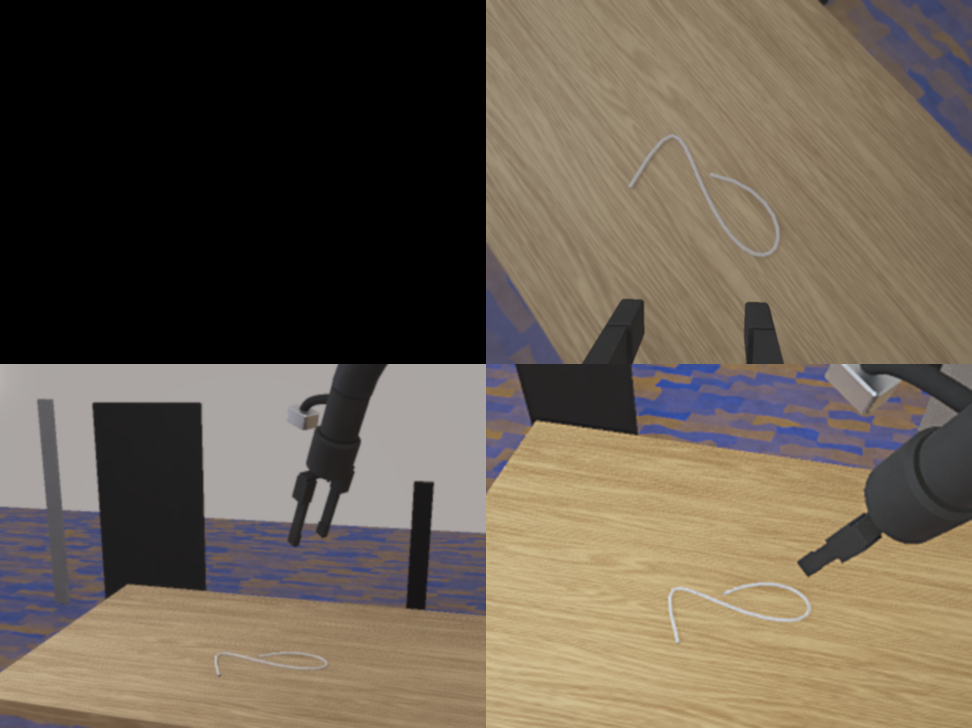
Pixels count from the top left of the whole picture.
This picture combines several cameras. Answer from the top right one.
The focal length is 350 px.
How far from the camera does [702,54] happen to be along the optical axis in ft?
1.690

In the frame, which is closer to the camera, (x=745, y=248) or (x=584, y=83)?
(x=745, y=248)

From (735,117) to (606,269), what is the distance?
260mm

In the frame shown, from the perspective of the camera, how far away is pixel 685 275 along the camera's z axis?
0.416m

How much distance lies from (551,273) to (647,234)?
0.114 meters

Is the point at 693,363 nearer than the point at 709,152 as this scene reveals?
Yes

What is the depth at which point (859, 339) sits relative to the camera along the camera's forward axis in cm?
41.9

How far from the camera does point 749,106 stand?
0.499m

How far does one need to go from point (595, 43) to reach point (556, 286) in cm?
33.2

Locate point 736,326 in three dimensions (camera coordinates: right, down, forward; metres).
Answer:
(0.008, 0.168, 0.405)

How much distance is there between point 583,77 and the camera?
47.8 centimetres

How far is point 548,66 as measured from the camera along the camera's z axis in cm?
47.7

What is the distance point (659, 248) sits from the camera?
1.382ft

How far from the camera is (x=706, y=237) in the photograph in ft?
1.421

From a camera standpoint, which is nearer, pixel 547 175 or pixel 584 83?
pixel 547 175

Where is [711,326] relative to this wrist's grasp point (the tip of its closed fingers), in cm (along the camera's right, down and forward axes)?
(-0.4, 10.5, 24.6)

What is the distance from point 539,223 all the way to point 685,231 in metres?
0.171

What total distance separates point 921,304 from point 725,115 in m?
0.354

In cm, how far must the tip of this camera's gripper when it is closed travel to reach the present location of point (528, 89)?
43.6

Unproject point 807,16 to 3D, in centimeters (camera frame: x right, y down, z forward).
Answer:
(12.6, -26.7, 56.4)

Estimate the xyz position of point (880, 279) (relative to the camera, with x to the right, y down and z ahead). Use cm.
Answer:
(19.2, 12.4, 44.5)

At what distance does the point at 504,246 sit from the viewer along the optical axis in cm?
39.9

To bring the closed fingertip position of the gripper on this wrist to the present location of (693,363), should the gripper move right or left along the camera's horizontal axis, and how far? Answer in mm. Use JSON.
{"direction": "left", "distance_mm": 25}

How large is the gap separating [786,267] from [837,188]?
0.132m

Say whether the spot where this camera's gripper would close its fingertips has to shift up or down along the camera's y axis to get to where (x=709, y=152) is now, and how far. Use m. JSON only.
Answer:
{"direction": "up", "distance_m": 0.102}

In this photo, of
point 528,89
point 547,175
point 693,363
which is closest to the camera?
point 693,363

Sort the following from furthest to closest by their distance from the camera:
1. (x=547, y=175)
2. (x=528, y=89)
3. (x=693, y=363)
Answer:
(x=528, y=89) → (x=547, y=175) → (x=693, y=363)
